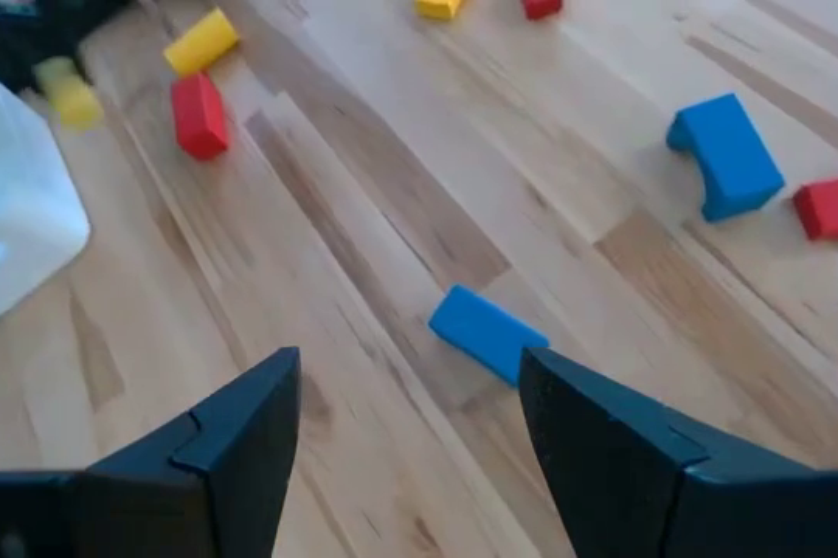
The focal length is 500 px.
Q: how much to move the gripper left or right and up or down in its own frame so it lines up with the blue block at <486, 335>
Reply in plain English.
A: Aligning the claw with the blue block at <486, 335> in the gripper frame takes 2.1 in right and 2.7 in down.
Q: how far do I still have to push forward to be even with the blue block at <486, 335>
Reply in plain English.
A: Projected onto the approach axis, the distance from the fingertips to the blue block at <486, 335> comes to 6.0 in.
